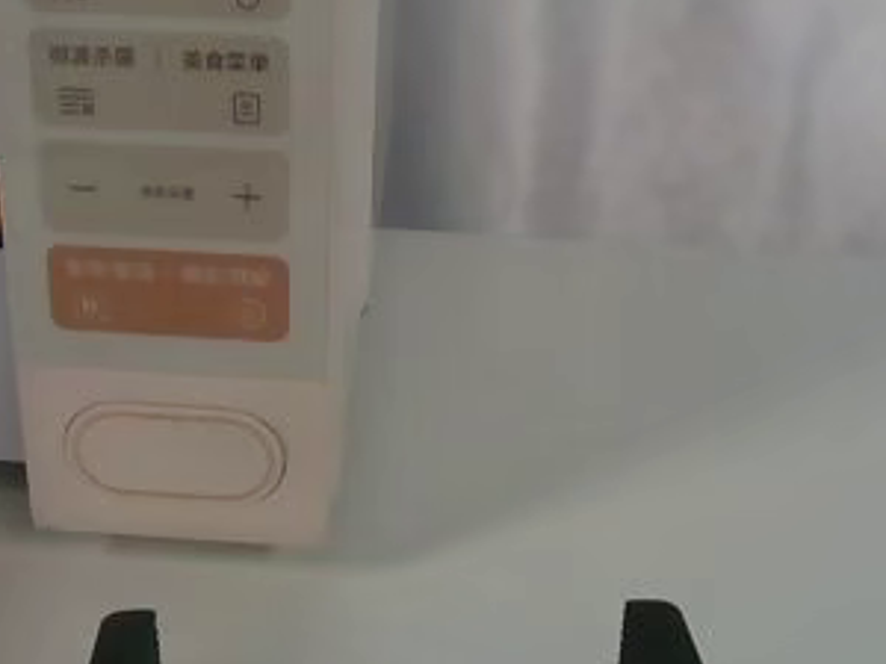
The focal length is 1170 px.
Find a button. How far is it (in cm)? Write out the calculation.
Location: (181, 452)
Opposite edges: (65, 443), (283, 458)
Size in the image = √((283 − 65)² + (458 − 443)²) = 219 px
Actual size ≈ 5.7 cm
Depth = focal length × actual size ÷ size in the image = 1170 × 5.7 ÷ 219 = 30.5 cm
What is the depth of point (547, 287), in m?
0.49
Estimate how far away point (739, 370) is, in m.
0.43
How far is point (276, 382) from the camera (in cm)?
29.1
